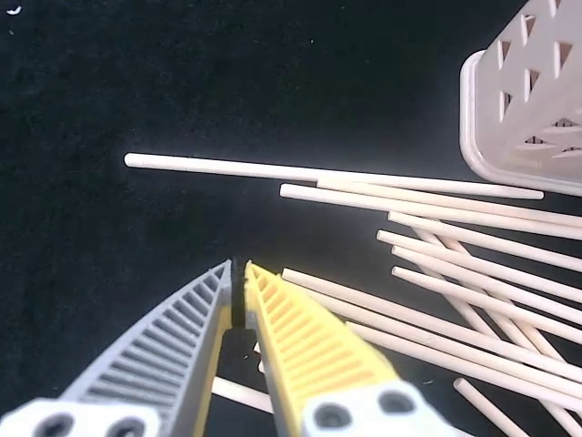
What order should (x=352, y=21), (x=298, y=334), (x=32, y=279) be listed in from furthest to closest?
1. (x=352, y=21)
2. (x=32, y=279)
3. (x=298, y=334)

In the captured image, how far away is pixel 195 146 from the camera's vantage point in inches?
7.54

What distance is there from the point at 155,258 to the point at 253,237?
4.2cm

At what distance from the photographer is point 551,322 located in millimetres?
181

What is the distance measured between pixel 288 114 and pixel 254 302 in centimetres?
10.9

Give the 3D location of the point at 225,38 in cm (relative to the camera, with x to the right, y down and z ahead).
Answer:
(-2.7, -8.8, 20.9)

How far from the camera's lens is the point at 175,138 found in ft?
0.628

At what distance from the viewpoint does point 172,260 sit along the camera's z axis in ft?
0.577

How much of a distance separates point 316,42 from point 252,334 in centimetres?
14.8

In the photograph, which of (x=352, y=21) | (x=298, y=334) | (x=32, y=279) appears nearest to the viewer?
(x=298, y=334)

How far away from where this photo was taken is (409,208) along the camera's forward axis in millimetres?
191

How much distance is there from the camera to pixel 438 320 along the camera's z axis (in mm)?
177

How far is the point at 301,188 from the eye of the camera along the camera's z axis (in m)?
0.190

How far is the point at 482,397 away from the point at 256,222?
0.118 m

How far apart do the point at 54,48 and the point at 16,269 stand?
0.348ft

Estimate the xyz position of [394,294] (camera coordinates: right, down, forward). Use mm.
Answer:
(49, 35, 180)

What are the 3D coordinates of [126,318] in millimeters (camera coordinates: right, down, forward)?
(-62, 42, 168)

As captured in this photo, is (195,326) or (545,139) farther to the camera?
(545,139)

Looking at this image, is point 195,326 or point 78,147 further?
point 78,147

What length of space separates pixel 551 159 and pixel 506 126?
0.026m

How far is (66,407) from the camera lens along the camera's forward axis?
7.0 cm

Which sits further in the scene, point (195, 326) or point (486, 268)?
point (486, 268)

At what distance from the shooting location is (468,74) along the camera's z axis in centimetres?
21.1
